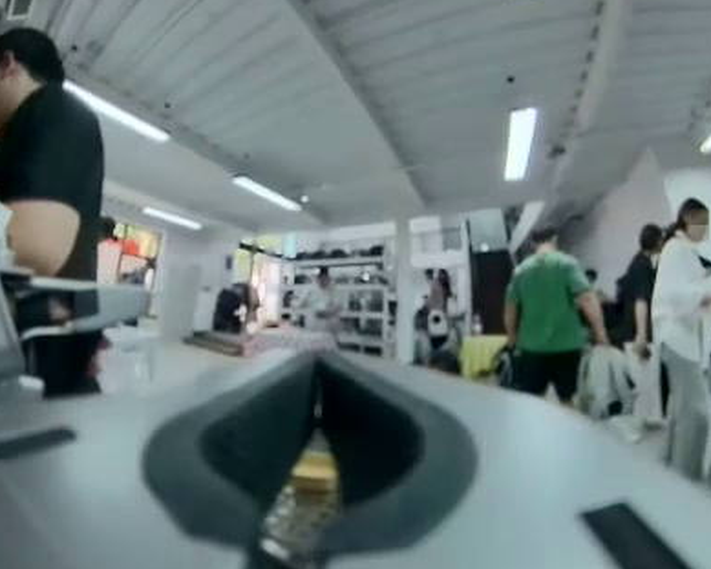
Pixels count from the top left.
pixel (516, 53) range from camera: 5 ft.
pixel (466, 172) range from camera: 11 ft.
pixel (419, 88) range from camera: 6 ft.
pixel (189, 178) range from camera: 11 ft.
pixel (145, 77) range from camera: 5 ft.
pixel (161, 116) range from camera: 7 ft.
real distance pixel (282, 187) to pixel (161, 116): 7 ft.
